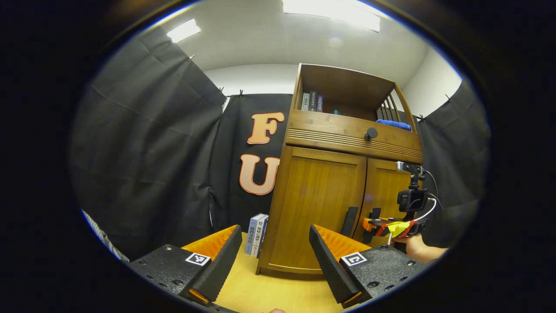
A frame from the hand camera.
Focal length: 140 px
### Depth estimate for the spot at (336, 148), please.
approximately 41.1 cm

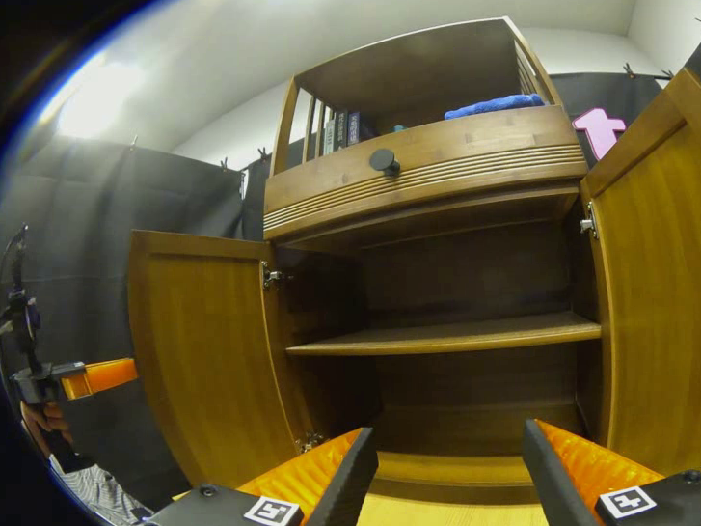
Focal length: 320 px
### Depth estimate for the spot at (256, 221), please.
approximately 128.8 cm

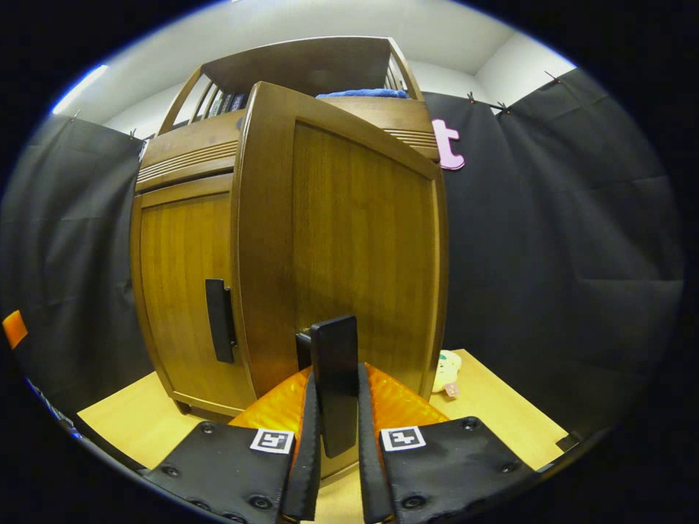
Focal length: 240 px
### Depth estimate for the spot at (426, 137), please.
approximately 31.1 cm

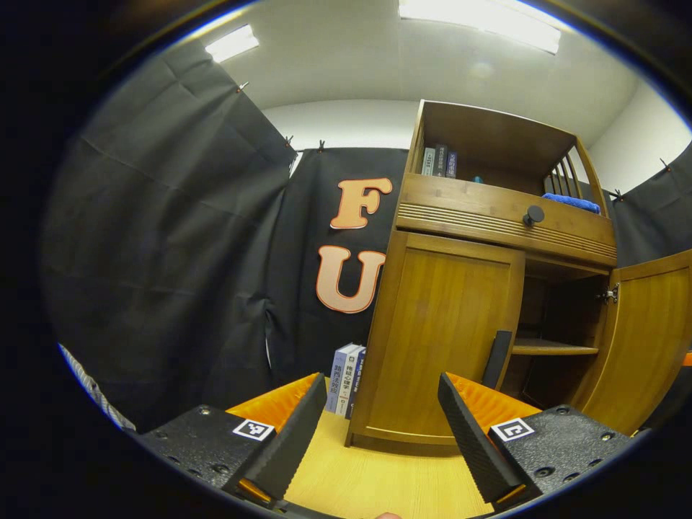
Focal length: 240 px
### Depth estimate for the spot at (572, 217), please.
approximately 32.7 cm

